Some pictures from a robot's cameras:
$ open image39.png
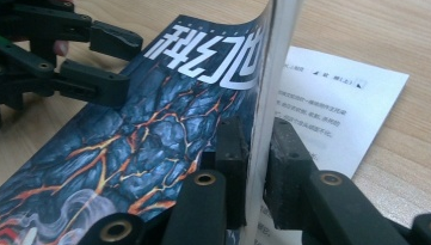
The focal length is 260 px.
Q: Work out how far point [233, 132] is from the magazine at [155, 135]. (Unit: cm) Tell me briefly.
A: That's roughly 8.5cm.
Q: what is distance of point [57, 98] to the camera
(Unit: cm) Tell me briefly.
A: It's 24.1cm away.
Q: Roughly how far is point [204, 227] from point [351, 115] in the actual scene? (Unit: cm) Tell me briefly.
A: Roughly 11.1cm in a straight line.
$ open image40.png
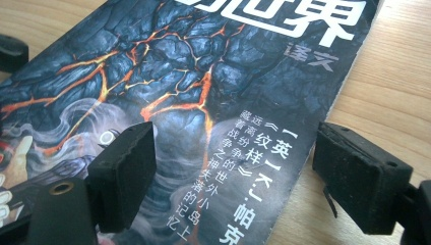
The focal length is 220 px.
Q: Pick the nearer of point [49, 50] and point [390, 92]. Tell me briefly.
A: That would be point [390, 92].
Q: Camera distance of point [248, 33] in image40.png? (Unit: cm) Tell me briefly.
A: Roughly 13.9cm from the viewpoint.
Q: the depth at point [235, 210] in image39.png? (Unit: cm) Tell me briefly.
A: The depth is 7.8cm.
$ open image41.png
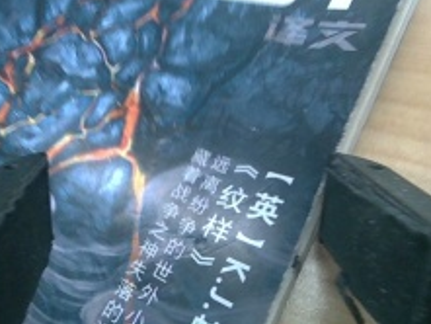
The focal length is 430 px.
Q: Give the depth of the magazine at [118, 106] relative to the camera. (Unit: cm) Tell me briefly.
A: Approximately 13.4cm.
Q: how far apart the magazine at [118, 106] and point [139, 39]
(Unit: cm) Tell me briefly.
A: Just about 2.8cm.
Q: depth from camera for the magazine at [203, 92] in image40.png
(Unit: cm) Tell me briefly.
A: The magazine at [203, 92] in image40.png sits about 12.0cm away.
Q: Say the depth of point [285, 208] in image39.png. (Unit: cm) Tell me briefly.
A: Looks like 7.4cm.
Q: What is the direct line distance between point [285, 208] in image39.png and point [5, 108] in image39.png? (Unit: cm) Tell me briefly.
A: Straight line: 29.6cm.
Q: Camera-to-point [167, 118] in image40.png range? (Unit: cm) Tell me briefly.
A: 11.5cm or so.
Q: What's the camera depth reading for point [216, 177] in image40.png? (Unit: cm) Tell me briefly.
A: I'd estimate 9.7cm.
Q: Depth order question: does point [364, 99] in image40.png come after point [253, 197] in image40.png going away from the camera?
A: Yep.
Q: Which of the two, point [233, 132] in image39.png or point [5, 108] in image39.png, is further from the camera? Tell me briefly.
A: Probably point [5, 108] in image39.png.
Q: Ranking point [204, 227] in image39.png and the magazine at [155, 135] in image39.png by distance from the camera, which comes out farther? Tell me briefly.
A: It's the magazine at [155, 135] in image39.png.
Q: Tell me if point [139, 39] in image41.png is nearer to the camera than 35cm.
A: Yep.
